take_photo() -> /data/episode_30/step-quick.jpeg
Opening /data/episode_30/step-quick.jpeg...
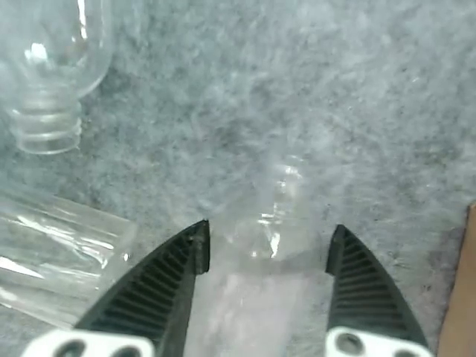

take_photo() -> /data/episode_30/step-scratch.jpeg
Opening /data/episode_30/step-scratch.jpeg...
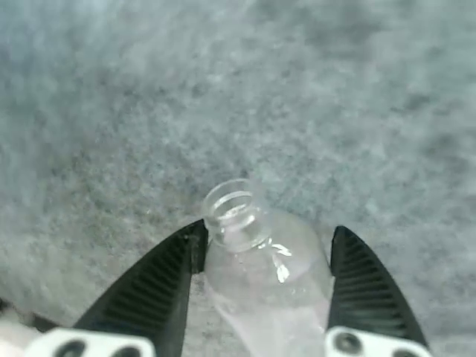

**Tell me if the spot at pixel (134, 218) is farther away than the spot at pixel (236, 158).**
Yes

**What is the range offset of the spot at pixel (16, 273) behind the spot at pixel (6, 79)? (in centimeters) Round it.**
7 cm

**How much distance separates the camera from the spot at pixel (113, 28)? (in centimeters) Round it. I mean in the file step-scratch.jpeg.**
10 cm

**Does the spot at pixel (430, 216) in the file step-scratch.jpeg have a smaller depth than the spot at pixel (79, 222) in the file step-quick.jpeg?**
Yes

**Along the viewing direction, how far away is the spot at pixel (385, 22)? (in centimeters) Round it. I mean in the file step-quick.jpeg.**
11 cm

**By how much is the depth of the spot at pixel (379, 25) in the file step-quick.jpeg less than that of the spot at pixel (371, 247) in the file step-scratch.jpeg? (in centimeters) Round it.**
3 cm

